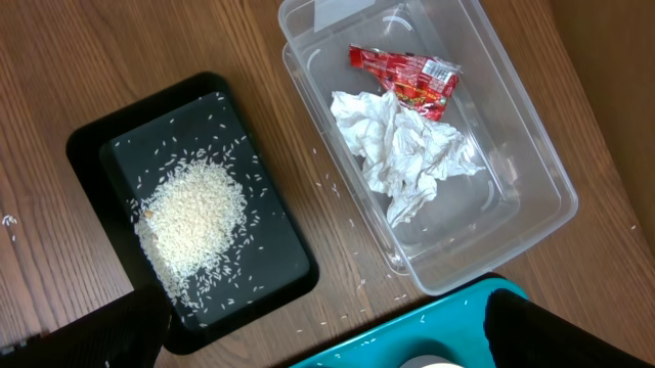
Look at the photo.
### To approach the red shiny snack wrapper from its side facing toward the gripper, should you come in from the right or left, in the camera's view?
left

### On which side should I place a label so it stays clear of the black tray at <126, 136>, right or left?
right

